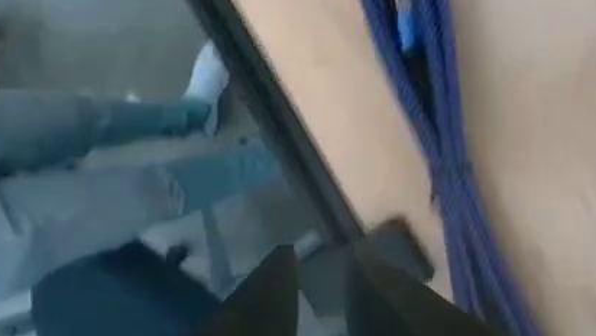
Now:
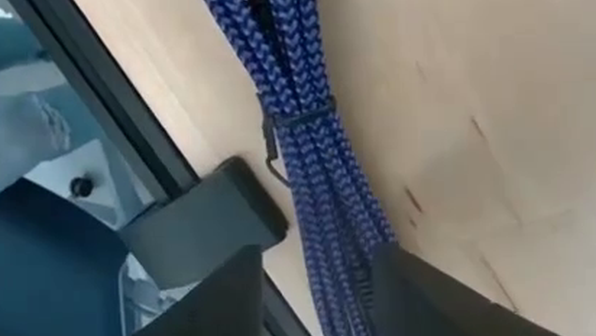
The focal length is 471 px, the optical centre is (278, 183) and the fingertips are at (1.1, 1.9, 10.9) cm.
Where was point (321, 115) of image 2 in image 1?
[458, 171]
